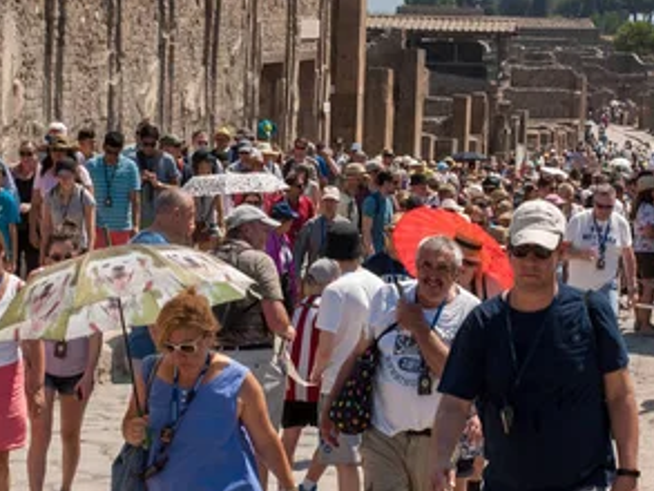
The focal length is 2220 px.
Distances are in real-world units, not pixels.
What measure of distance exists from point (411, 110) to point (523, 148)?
16.6 meters

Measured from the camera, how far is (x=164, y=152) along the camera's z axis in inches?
769

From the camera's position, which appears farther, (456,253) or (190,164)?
(190,164)

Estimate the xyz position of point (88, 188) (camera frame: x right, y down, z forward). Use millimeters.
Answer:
(-1688, -402, 15763)

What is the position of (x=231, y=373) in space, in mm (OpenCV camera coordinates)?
(-319, 426, 7378)

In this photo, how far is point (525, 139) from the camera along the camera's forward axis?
68.0 m

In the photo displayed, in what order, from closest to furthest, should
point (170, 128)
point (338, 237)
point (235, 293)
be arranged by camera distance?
point (235, 293)
point (338, 237)
point (170, 128)

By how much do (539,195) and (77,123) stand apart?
5245 mm

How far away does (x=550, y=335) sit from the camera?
6.74 meters

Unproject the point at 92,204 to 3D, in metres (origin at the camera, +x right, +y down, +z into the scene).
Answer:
(-1.57, -0.28, 14.97)

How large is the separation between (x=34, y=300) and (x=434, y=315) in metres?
1.51

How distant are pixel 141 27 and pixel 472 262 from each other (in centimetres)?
1611

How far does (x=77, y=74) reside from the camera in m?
22.6

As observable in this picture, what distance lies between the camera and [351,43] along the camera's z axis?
40227 millimetres

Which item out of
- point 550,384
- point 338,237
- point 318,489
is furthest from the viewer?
point 318,489

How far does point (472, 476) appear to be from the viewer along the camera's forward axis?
8.10 metres

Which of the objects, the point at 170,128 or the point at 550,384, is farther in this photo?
the point at 170,128

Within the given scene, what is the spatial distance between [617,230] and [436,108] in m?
49.0

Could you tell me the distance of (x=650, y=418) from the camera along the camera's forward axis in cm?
1471

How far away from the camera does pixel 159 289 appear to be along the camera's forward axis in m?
8.11

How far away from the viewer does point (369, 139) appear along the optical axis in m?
42.9

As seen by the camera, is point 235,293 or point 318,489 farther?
point 318,489

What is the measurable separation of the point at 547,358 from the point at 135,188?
1048 centimetres
